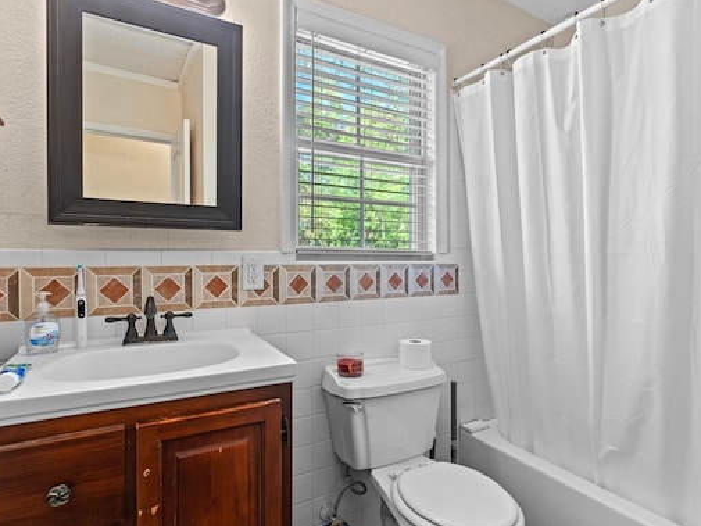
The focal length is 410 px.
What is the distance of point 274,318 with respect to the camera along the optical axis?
5.09ft

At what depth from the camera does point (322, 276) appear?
1658 millimetres

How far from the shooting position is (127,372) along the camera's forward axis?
4.03ft

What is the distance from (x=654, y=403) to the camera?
1.32 metres

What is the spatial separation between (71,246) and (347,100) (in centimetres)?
117

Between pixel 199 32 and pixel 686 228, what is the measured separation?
164 centimetres

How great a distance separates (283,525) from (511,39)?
7.92 ft

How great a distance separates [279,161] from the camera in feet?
5.14

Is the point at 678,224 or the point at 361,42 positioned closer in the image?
the point at 678,224

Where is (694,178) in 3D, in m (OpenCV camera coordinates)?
(0.98, -0.24, 1.20)

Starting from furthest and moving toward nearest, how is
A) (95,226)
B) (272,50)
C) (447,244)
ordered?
(447,244) → (272,50) → (95,226)

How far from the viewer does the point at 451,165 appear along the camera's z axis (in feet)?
6.61

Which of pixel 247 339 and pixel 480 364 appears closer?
pixel 247 339

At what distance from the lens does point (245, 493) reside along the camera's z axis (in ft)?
3.40

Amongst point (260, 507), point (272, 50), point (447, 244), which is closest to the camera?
point (260, 507)

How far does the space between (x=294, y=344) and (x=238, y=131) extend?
2.66 ft

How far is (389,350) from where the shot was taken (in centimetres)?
181

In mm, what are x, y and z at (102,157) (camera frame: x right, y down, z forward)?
(-760, -322, 1249)

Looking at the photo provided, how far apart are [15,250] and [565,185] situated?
181 centimetres

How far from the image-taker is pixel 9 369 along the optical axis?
3.02 feet

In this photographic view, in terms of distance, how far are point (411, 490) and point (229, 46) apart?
1.61 meters

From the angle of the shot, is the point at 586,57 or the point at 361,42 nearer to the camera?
the point at 586,57

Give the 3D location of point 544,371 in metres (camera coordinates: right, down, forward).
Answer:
(0.77, 0.43, 1.66)
